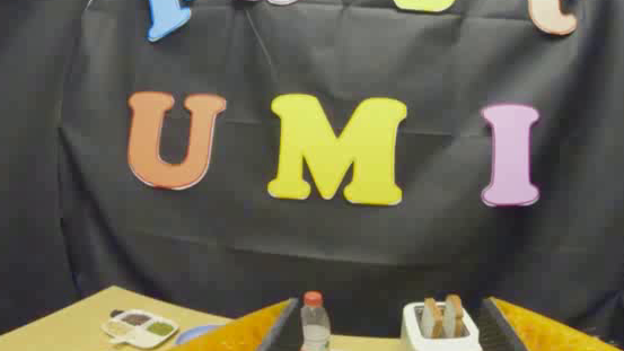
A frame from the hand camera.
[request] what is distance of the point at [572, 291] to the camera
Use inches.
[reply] 30.2in
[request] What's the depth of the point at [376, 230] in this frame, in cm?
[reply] 89.8cm
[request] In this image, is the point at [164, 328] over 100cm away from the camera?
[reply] Nope
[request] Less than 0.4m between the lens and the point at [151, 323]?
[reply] Nope
